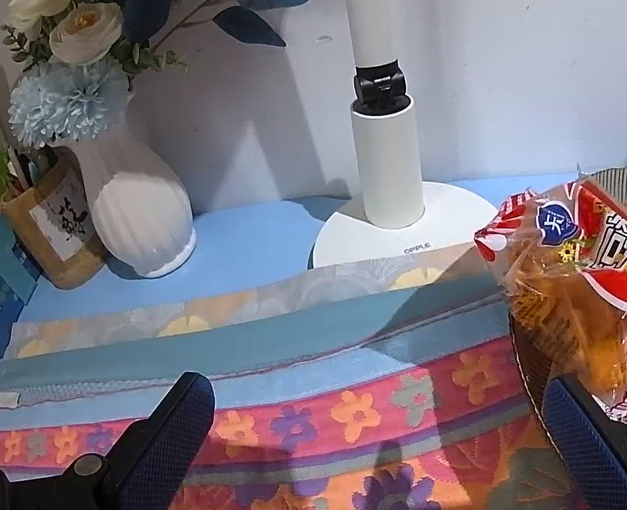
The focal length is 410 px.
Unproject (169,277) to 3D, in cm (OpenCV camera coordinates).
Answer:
(-13.6, 2.0, 36.8)

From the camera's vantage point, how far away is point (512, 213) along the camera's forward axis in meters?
0.16

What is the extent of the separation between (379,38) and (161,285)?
0.28 metres

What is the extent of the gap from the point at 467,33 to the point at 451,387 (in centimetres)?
26.4

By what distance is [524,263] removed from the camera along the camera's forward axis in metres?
0.15

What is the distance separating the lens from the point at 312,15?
27.6 cm

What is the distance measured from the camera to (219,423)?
0.791ft

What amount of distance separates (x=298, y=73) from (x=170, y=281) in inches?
8.47

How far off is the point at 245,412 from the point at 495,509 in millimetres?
159

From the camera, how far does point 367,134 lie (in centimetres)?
26.6

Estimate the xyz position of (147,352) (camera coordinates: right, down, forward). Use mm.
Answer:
(-133, 75, 299)

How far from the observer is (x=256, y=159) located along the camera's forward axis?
376 millimetres

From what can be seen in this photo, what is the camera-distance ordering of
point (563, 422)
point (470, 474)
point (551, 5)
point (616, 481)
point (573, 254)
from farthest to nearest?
1. point (551, 5)
2. point (470, 474)
3. point (573, 254)
4. point (563, 422)
5. point (616, 481)

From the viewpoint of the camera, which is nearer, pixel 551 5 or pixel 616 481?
pixel 616 481

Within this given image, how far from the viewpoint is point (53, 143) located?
0.25m

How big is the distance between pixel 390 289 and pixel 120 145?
0.24 meters

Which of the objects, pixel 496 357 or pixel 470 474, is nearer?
pixel 470 474

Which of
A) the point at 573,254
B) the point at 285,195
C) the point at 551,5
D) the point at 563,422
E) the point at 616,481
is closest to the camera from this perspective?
the point at 616,481

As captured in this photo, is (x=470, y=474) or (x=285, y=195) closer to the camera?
(x=470, y=474)

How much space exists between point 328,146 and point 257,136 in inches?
2.60

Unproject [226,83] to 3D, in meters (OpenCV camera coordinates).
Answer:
(-0.078, -0.146, 0.322)

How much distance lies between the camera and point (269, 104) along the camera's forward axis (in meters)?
0.34

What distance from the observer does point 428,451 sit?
19.7 centimetres
